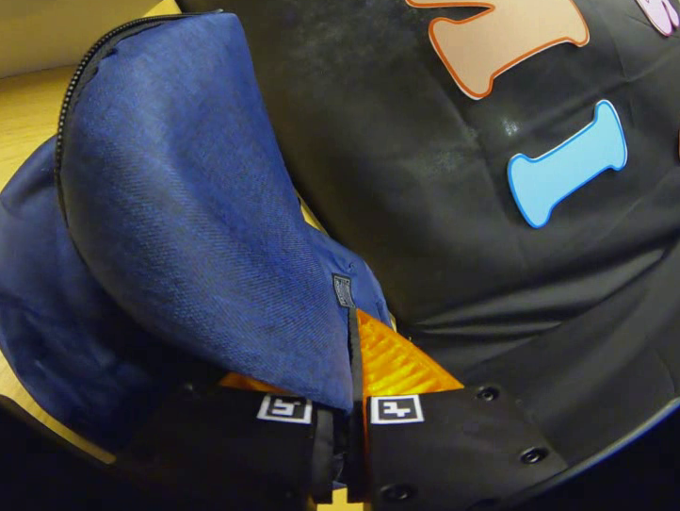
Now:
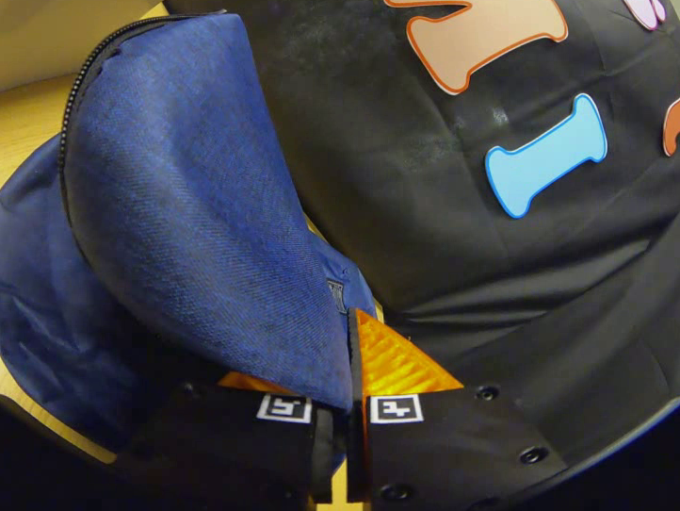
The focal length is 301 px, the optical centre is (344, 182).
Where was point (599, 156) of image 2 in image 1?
[619, 164]
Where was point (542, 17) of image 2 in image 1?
[564, 21]
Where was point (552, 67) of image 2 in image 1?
[574, 72]
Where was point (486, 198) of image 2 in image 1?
[507, 207]
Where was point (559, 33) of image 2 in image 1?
[581, 38]
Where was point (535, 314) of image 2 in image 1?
[549, 325]
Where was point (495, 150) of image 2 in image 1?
[518, 157]
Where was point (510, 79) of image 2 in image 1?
[533, 84]
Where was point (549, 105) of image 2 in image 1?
[571, 111]
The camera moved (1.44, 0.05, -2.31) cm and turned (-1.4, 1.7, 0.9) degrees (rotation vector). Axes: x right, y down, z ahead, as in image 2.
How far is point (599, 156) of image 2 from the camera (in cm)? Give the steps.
Match in image 1: (619, 164)
Lens distortion: too large to triangulate
Depth ≈ 46.0 cm
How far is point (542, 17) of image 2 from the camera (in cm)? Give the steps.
Match in image 1: (564, 21)
Lens distortion: too large to triangulate
Depth ≈ 36.6 cm
